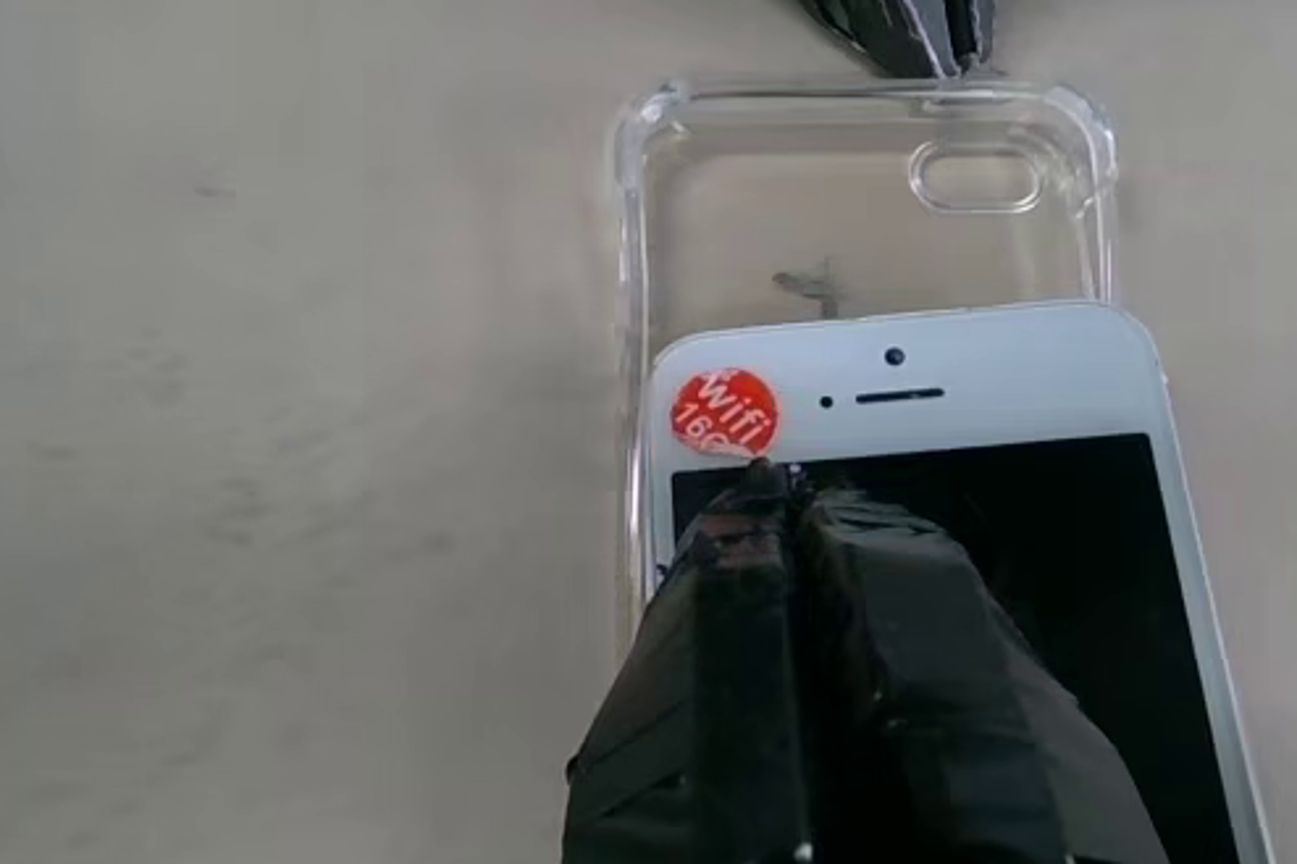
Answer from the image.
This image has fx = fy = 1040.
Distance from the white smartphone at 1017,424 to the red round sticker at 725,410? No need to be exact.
3 centimeters.

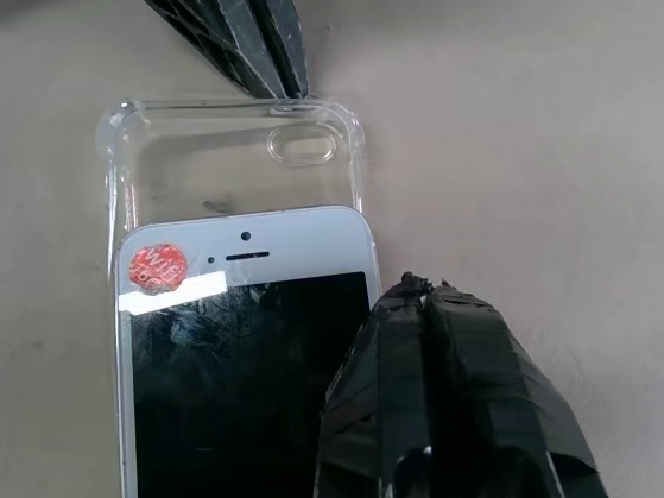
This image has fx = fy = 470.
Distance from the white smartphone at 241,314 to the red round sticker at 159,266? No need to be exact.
2 centimeters.

